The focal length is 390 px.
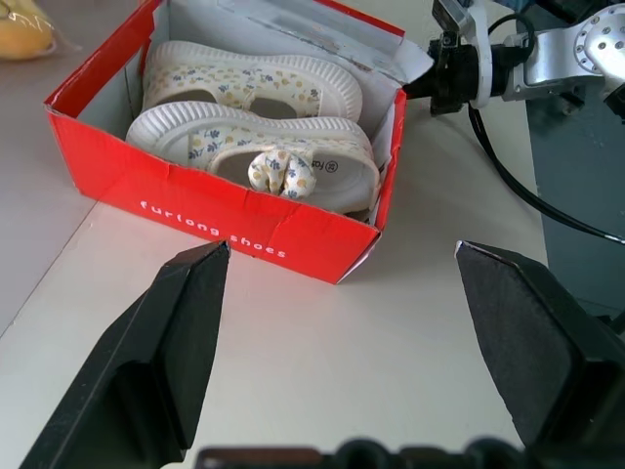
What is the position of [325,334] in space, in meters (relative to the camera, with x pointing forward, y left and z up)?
(0.259, -0.009, -0.066)

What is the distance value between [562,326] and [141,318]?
7.2 centimetres

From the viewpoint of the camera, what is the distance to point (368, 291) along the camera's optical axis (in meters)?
0.283

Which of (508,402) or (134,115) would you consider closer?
(508,402)

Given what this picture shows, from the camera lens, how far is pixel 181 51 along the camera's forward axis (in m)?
0.263

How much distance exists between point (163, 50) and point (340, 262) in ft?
0.623

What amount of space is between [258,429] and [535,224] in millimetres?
312

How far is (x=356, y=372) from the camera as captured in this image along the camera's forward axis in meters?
0.252

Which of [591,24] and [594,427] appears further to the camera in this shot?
[591,24]

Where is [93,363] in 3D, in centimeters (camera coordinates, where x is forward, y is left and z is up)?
(6.2, 3.6, -2.1)

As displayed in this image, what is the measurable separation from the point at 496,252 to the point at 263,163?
5.64 inches

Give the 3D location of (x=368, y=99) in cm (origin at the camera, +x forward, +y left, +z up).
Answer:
(30.3, -4.4, 10.8)

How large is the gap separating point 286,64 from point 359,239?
0.137 metres

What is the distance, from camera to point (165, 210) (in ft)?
0.819

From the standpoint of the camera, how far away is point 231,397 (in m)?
0.226

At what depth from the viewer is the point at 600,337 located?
6.2 cm

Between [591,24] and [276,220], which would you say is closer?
[276,220]

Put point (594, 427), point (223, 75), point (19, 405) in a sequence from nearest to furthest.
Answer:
point (594, 427) < point (19, 405) < point (223, 75)

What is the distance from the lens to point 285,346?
24.9cm

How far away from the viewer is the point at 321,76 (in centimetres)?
27.4

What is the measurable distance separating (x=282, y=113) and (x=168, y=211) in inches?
4.10

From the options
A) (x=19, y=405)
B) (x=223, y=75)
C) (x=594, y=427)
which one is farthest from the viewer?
(x=223, y=75)

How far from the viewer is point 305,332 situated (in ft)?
0.840
